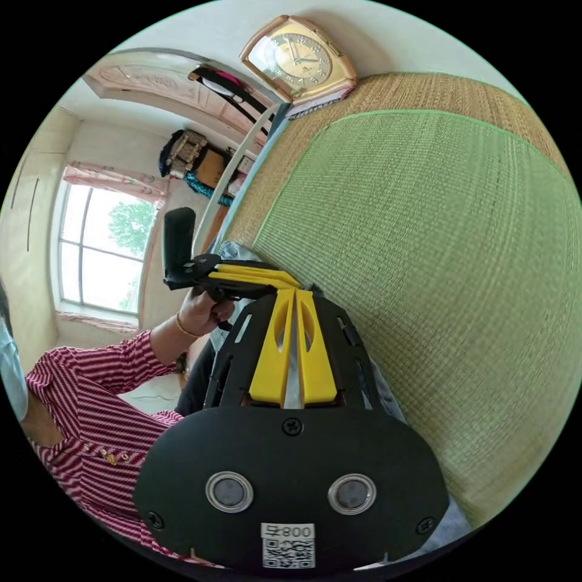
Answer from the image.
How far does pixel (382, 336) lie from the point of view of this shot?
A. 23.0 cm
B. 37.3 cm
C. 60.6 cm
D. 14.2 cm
A.

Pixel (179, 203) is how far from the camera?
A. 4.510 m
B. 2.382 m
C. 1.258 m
B.

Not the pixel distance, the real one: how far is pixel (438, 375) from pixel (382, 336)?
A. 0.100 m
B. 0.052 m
A.

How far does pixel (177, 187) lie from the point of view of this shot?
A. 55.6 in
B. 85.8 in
B.

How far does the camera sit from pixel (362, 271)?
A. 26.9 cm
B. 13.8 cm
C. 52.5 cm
A.

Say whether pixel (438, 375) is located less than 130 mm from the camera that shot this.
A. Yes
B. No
B.

